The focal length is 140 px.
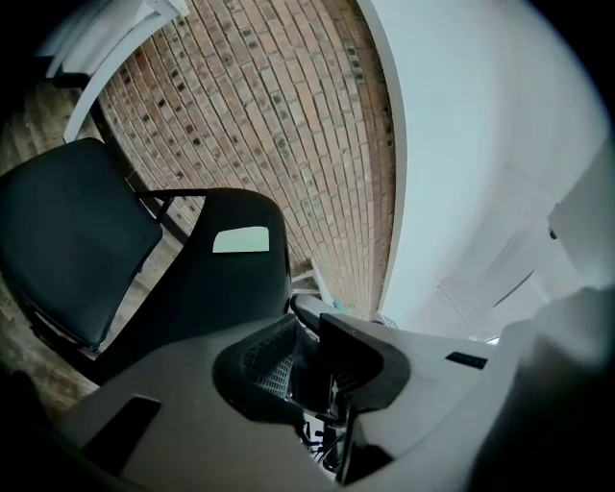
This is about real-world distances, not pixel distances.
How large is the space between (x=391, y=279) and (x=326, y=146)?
136.8 cm

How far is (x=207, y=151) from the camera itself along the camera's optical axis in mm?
515

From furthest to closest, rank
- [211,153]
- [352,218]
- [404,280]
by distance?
[404,280]
[352,218]
[211,153]

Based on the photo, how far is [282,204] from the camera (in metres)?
0.774

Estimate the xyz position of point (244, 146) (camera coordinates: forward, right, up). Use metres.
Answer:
(0.547, -0.274, 0.434)

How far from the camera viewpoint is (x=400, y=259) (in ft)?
3.789

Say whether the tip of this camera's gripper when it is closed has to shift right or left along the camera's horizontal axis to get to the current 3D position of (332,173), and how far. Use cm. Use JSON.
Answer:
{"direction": "right", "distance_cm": 12.8}

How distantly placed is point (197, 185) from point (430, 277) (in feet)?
8.792

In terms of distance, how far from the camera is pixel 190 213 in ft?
2.226

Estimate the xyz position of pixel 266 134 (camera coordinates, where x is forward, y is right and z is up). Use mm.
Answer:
(534, -172, 480)

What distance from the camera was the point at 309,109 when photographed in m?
0.495

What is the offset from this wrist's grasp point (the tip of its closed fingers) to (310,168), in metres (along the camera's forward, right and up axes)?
(0.568, 0.016, 0.430)

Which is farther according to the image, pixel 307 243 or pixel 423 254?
pixel 423 254

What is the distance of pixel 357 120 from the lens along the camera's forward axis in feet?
1.812

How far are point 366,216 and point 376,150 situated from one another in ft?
1.414

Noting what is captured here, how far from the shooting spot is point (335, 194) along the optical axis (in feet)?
2.622

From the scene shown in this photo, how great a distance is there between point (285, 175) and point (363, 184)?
0.454 metres

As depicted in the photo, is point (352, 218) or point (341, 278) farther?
point (341, 278)

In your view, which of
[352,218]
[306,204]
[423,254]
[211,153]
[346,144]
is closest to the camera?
[211,153]

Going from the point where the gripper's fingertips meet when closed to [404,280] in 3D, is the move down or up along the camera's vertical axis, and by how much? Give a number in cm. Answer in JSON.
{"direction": "down", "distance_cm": 36.9}

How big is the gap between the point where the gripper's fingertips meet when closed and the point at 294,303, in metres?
0.036

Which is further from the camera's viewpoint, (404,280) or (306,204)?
(404,280)

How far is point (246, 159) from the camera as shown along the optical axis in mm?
588

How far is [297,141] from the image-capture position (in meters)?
0.582

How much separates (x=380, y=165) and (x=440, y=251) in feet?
4.268

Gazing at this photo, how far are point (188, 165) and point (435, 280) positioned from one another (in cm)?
313.7

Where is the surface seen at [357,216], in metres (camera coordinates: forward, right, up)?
(0.936, 0.349, 0.183)
